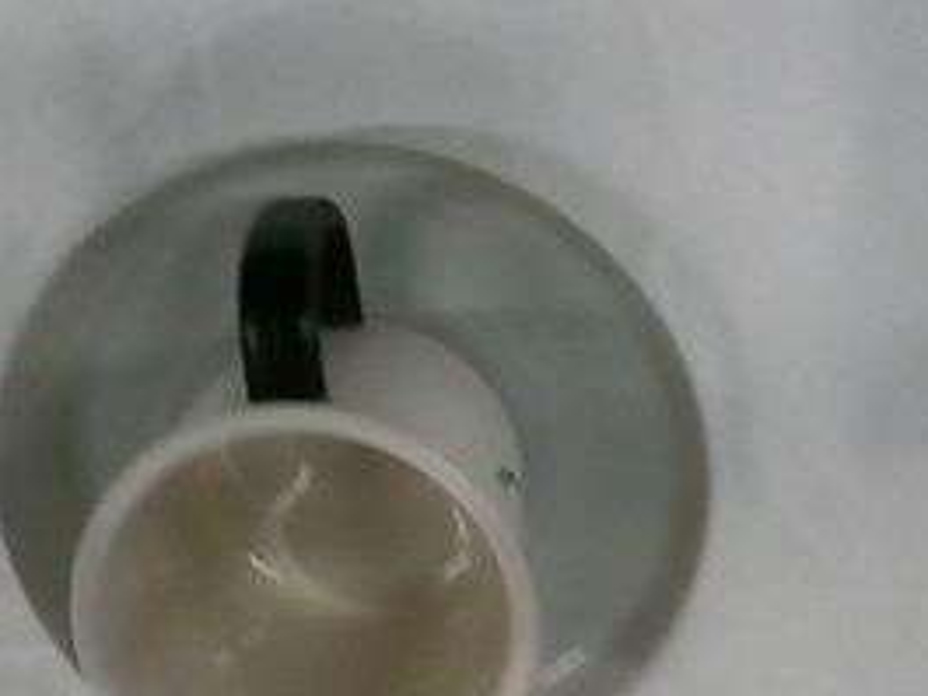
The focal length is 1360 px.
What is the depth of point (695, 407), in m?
0.36
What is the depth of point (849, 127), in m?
0.34
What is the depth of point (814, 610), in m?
0.38
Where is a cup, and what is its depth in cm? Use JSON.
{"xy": [302, 582], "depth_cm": 36.6}
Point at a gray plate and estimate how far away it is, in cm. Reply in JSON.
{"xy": [467, 257], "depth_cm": 33.7}
